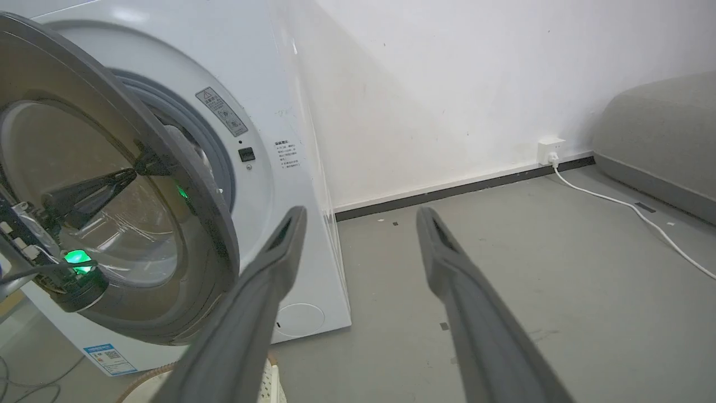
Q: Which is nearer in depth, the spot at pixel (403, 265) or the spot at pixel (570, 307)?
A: The spot at pixel (570, 307).
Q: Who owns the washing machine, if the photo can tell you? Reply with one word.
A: Unknown
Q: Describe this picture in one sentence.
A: Two dark gripper fingers point into a room with a grey floor and a white wall, where a white front-loading washing machine stands on the left with its round door open.
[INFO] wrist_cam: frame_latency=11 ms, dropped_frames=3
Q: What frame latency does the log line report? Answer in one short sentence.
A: The log line reports a frame latency of 11 ms.
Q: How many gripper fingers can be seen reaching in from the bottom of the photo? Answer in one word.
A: Two
